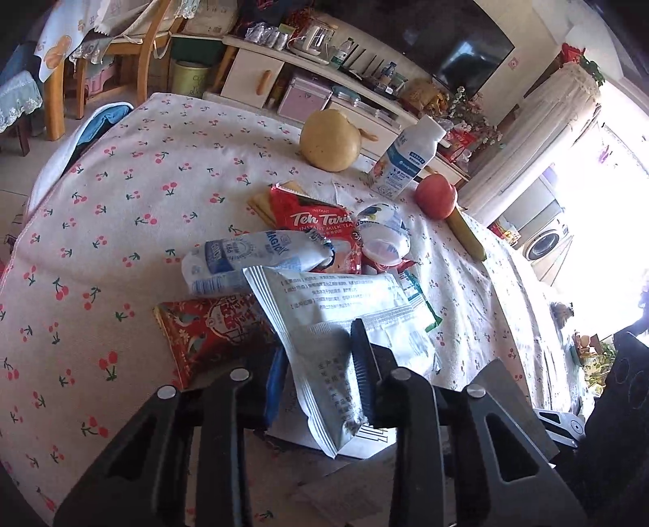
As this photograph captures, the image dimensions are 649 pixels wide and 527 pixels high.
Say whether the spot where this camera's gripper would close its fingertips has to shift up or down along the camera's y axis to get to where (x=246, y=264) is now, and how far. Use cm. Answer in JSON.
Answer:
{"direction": "up", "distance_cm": 3.5}

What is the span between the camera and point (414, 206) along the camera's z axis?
1.248 feet

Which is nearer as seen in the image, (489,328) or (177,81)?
(489,328)

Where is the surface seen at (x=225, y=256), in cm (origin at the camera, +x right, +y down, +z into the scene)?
(-5.6, -0.5, 13.9)

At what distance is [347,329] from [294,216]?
4.51 inches

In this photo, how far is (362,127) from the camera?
122.6 cm

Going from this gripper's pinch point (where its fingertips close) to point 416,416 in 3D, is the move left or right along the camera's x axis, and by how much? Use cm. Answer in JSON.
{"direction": "right", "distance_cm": 2.7}

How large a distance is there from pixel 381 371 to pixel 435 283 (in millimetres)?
240

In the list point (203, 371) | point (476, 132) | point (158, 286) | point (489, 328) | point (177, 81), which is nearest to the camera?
point (203, 371)

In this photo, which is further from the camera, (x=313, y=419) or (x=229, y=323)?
(x=229, y=323)

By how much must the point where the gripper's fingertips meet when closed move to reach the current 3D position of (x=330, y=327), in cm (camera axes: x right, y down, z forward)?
(0.5, -0.4, -1.1)

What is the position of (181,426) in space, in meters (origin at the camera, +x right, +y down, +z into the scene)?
(-0.042, 0.049, 0.055)

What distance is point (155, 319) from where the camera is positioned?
0.413 feet

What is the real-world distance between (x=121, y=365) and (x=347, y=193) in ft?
0.95

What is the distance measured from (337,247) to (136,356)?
0.534 feet

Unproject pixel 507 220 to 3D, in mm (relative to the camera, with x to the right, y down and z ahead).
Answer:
(1766, -418, 1843)

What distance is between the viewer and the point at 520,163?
1.22 m

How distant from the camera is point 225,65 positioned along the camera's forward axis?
872 millimetres

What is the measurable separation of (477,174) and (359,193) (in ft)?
5.64

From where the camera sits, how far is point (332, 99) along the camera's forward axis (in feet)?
3.54

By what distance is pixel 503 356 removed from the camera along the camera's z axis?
0.28 meters

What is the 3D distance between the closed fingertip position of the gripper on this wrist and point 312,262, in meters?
0.04

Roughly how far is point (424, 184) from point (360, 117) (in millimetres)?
1046

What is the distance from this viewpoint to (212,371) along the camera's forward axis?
4.74 inches

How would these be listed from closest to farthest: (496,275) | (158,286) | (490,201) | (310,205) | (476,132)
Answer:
(158,286) < (310,205) < (496,275) < (476,132) < (490,201)

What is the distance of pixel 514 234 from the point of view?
174.7 cm
